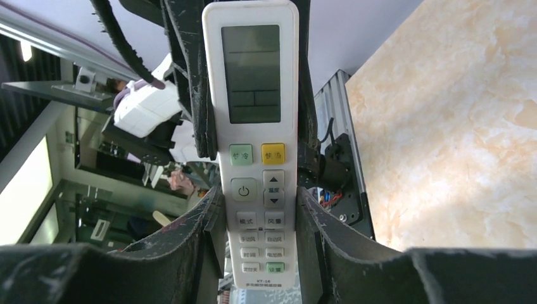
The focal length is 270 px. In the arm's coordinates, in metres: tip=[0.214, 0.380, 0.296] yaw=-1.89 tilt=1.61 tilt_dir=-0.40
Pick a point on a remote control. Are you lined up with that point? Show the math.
Remote control: at (251, 28)
Going straight down, the gripper lands at: (531, 286)
Offset right in the image ≈ 0.068 m (measured parallel to the ground, though from here the point appears left of the landing spot)
Offset up in the image ≈ 0.014 m
Image right, in the arm's axes = (cos(yaw), sin(yaw)) = (cos(-1.89), sin(-1.89)) = (-0.314, -0.949)
Image up, in the arm's axes = (-sin(yaw), cos(yaw)) = (0.949, -0.314)
Move = offset right × image right + offset up × image up = 0.068 × (-0.314, -0.949) + 0.014 × (0.949, -0.314) = (-0.008, -0.069) m
Target = tip + move = (0.214, 0.380) + (-0.008, -0.069) = (0.206, 0.311) m
Length of the move = √((-0.008)² + (-0.069)²) = 0.069 m
Lined up (within 0.02 m)? 0.069 ≥ 0.02, so no
